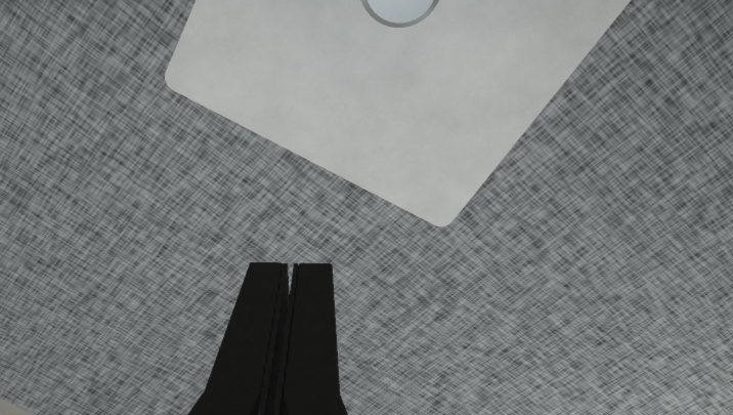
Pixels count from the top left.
what is distance of point <363, 399> to the camera
[A] 74.9 cm
[B] 123.6 cm
[C] 335.9 cm
[D] 203.7 cm
[A] 74.9 cm
Identify whichever of point <542, 403> and point <597, 46> lies farther from the camera.
[A] point <597, 46>
[B] point <542, 403>
[B] point <542, 403>
Given point <129, 405> and point <132, 169>, return the one closer to the camera.
[A] point <129, 405>
[B] point <132, 169>
[B] point <132, 169>
How far is point <75, 16> from where the picture was taken?
[A] 90.3 cm
[B] 49.0 cm
[B] 49.0 cm
Along the viewing direction, how far away is point <351, 115>?
[A] 54.2 cm
[B] 115.6 cm
[C] 25.4 cm
[A] 54.2 cm
